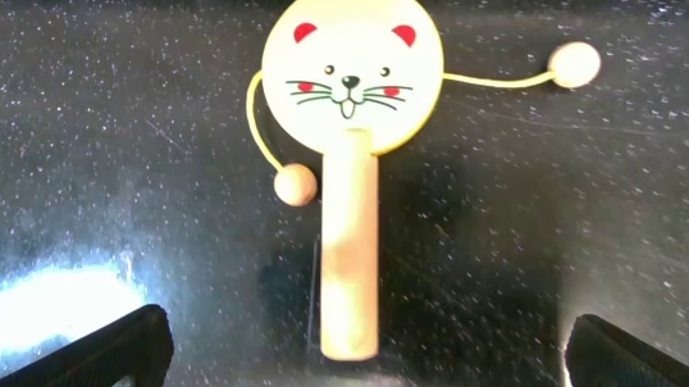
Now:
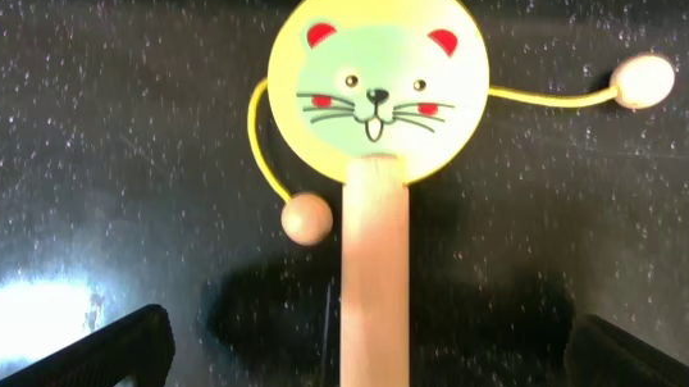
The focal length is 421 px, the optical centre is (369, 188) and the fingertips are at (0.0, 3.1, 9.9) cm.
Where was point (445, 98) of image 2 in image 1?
[405, 81]
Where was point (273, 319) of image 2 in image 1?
[270, 270]
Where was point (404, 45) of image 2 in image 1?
[372, 39]
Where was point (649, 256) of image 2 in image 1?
[586, 215]
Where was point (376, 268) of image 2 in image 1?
[349, 223]
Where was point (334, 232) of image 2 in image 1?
[318, 195]
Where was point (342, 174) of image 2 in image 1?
[322, 147]
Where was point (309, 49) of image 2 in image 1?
[295, 44]
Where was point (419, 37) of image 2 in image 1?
[385, 32]
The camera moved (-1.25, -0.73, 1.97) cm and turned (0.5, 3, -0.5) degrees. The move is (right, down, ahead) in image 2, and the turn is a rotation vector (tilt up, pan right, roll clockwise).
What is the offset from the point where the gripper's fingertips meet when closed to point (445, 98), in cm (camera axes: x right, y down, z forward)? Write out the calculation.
Same point in image 1: (405, 81)
Lens distortion: small
Corrected for the turn = (405, 81) rotated by (-0.5, -3, 0.5) degrees = (384, 85)
Disparity in x = 384 − 445 = -61 px
Pixels from centre = 384 − 369 = 15 px
Depth = (focal length × move right − pixels from centre × move ahead) / disparity = (421 × (-1.25) − 15 × 1.97) / (-61) = (-526.25 − 29.55) / (-61) = -555.8 / (-61) = 9.1 cm
Right of the camera = (x − centre x) × depth / focal length = (445 − 369) × 9.1 / 421 = 1.6 cm
Down from the camera = (y − centre y) × depth / focal length = (98 − 188) × 9.1 / 421 = -1.9 cm
Offset = (right, down, depth) − fingertips = (1.6, -1.9, 9.1) − (0.0, 3.1, 9.9) = (1.6, -5.0, -0.8) cm
Would closing now pinch that exact spot? no
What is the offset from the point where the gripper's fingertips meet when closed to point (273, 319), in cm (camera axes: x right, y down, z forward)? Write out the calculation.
Same point in image 1: (270, 270)
Lens distortion: small
Corrected for the turn = (270, 270) rotated by (-0.5, -3, 0.5) degrees = (245, 274)
Disparity in y = 274 − 319 = -45 px
Pixels from centre = 274 − 188 = 86 px
Depth = (focal length × move down − pixels from centre × move ahead) / disparity = (421 × (-0.73) − 86 × 1.97) / (-45) = (-307.33 − 169.42) / (-45) = -476.75 / (-45) = 10.6 cm
Right of the camera = (x − centre x) × depth / focal length = (273 − 369) × 10.6 / 421 = -2.4 cm
Down from the camera = (y − centre y) × depth / focal length = (319 − 188) × 10.6 / 421 = 3.3 cm
Offset = (right, down, depth) − fingertips = (-2.4, 3.3, 10.6) − (0.0, 3.1, 9.9) = (-2.4, 0.2, 0.7) cm
Would closing now pinch that exact spot? maybe
